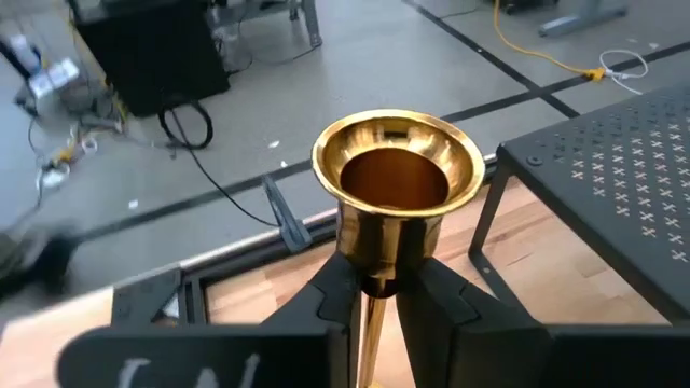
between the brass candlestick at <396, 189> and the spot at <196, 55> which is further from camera the spot at <196, 55>
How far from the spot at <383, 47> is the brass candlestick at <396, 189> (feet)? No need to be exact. roughly 8 feet
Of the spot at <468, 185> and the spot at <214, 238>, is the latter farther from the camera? yes
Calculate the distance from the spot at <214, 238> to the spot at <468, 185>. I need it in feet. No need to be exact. roughly 5 feet
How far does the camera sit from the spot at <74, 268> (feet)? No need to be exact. roughly 5 feet
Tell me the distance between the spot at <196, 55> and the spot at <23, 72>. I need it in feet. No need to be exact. roughly 4 feet
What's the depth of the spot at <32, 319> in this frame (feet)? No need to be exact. roughly 1 foot
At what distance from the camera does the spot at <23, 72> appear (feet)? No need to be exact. roughly 7 feet
